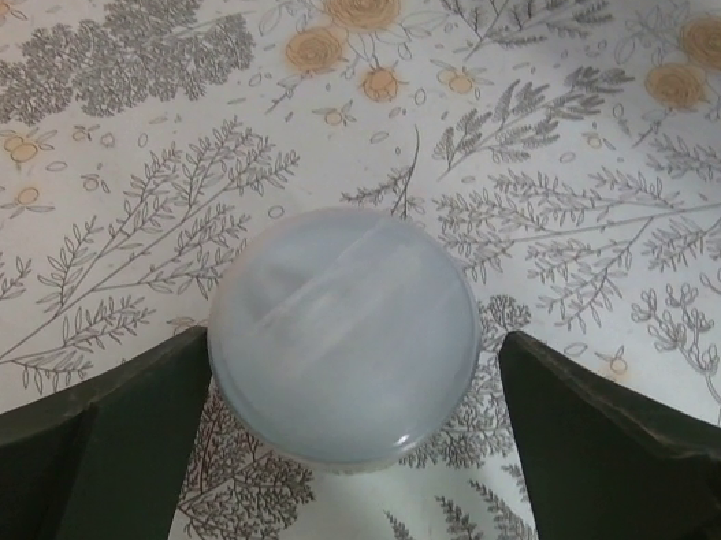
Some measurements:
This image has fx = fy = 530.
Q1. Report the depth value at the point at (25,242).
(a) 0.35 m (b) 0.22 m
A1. (b)

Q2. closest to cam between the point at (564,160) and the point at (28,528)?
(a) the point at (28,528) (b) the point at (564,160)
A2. (a)

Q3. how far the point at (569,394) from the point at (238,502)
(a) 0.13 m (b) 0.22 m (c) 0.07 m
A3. (a)

